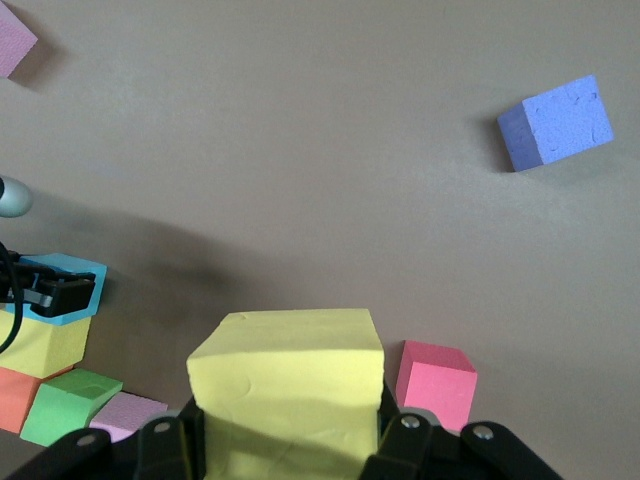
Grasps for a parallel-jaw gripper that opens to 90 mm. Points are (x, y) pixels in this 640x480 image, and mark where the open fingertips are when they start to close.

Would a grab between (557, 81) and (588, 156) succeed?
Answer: Yes

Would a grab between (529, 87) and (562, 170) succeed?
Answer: Yes

